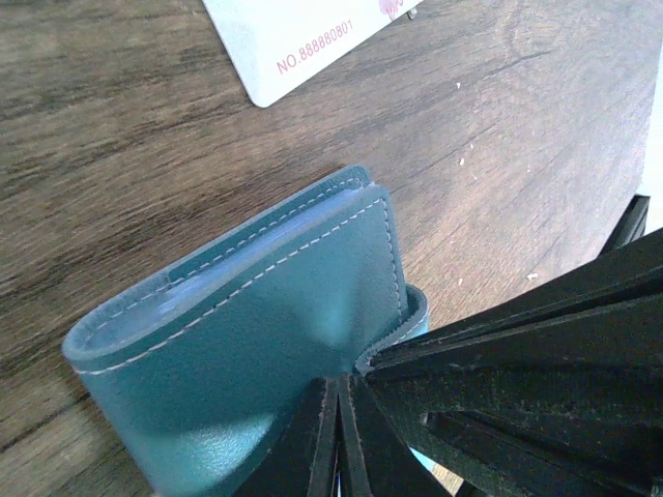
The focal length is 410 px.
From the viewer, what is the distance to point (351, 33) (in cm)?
10.0

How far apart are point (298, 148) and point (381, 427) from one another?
0.205 ft

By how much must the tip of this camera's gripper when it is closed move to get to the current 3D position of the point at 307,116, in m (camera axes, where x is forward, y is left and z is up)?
(0.001, 0.007, 0.067)

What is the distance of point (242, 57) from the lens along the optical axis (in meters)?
0.08

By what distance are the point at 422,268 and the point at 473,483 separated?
0.07 meters

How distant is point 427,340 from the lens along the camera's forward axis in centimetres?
9.6

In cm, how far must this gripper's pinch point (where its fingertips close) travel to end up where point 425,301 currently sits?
3.9

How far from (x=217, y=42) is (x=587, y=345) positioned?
0.08m

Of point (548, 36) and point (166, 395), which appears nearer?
point (166, 395)

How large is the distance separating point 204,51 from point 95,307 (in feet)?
0.17

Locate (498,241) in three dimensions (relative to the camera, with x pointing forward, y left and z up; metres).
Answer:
(0.192, -0.077, 0.005)

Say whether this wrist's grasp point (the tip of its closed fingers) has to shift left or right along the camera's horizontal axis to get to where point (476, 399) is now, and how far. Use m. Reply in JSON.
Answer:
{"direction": "right", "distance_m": 0.026}

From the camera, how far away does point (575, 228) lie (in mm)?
292

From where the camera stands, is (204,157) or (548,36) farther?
(548,36)

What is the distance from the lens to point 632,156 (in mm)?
402

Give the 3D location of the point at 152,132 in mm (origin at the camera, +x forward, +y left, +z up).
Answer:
(71, 32, 21)

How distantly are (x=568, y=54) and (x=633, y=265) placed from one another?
0.635 ft

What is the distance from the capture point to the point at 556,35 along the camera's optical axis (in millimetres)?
200

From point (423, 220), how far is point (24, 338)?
0.11 m

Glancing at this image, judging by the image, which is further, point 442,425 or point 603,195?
point 603,195

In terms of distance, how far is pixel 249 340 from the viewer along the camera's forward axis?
7.8 cm

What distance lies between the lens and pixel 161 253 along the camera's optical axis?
76 millimetres

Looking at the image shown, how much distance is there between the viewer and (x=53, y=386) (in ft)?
0.22

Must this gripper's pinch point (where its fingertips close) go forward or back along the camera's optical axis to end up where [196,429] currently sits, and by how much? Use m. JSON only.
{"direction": "back", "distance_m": 0.021}

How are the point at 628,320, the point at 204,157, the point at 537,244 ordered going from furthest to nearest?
the point at 537,244, the point at 204,157, the point at 628,320

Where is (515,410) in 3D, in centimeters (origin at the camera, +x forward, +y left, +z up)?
(7.1, -3.2, -2.8)

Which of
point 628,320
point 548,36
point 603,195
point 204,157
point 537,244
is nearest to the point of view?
point 628,320
